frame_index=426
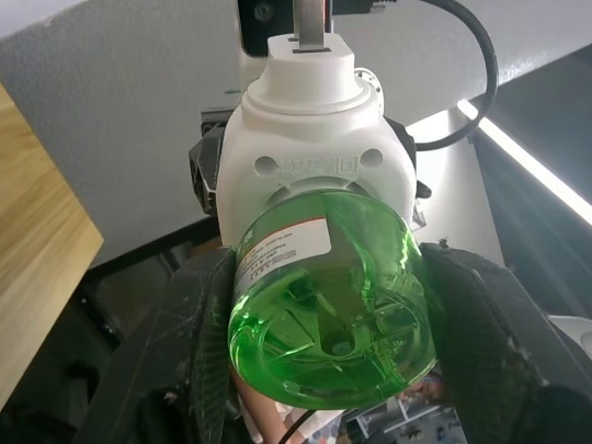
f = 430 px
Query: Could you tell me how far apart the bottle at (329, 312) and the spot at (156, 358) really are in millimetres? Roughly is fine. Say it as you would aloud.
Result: thirty-three millimetres
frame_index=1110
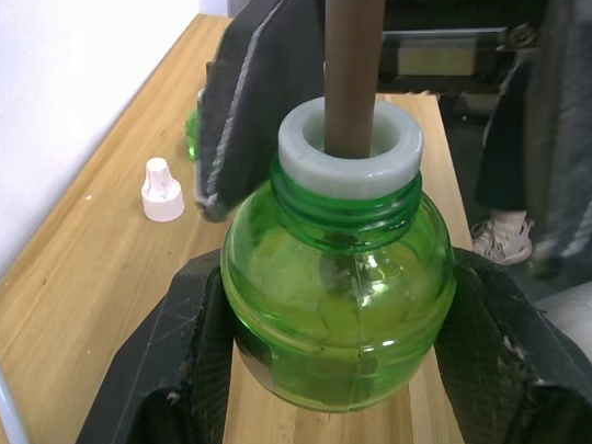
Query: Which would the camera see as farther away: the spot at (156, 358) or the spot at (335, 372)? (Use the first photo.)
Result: the spot at (335, 372)
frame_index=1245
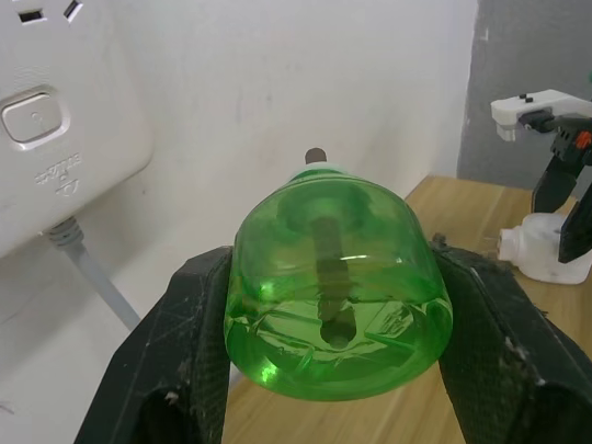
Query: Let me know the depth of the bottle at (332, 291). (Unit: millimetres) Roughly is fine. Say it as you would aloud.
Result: seventy-three millimetres
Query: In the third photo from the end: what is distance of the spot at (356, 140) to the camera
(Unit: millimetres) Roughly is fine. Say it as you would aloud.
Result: one hundred seven millimetres
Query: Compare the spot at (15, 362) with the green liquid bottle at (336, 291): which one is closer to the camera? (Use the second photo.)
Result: the green liquid bottle at (336, 291)
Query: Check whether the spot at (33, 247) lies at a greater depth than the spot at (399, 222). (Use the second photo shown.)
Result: yep
